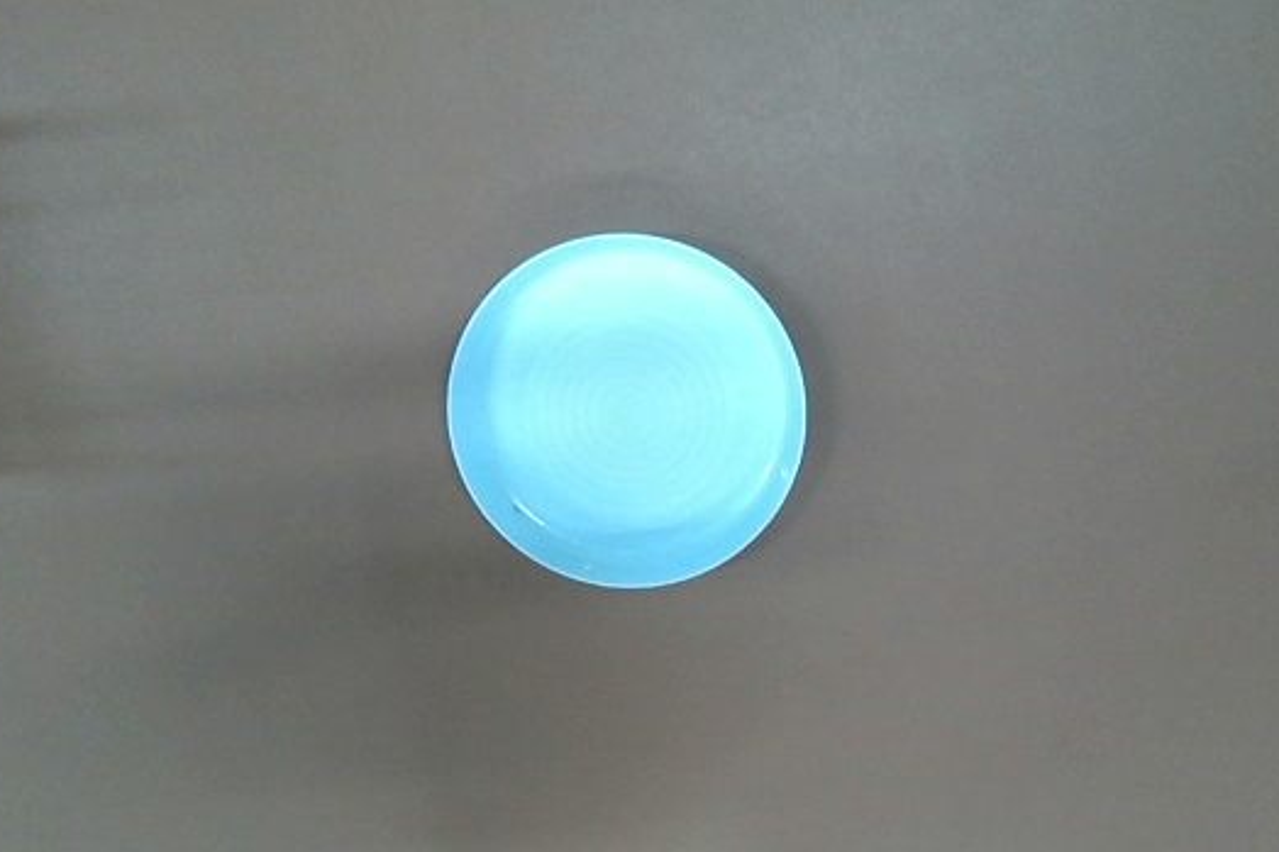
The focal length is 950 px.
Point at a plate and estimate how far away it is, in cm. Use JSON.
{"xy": [626, 413], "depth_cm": 50.3}
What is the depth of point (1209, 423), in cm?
50.4
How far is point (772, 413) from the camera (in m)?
0.50
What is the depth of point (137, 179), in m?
0.46
